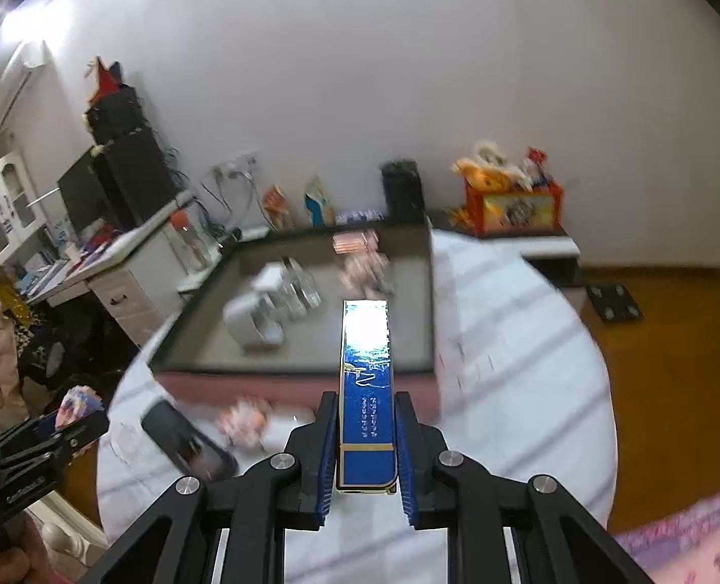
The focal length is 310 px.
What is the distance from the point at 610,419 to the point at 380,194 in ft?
3.744

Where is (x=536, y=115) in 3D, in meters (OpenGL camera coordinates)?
(0.646, 0.678, -0.900)

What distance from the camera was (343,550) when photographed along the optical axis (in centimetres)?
15.2

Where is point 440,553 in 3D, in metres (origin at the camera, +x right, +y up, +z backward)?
(0.050, -0.159, -0.138)

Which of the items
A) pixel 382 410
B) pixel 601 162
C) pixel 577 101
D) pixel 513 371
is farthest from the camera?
pixel 601 162

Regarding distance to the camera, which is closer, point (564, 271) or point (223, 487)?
point (223, 487)

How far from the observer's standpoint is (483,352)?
25.8cm

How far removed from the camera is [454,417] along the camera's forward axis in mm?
217

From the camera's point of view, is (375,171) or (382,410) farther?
(375,171)

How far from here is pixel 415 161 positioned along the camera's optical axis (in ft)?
3.617

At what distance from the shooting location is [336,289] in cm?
37.4

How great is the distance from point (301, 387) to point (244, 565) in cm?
19.1

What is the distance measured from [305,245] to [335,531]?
0.342 m

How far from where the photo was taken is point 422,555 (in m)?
0.140

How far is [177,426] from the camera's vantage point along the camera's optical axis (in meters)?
0.247

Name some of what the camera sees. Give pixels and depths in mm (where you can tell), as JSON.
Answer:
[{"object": "glass bottle", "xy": [298, 285]}, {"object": "black remote", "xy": [189, 446], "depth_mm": 225}]

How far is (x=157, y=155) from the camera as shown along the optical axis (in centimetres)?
103.3

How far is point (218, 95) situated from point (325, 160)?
0.537m
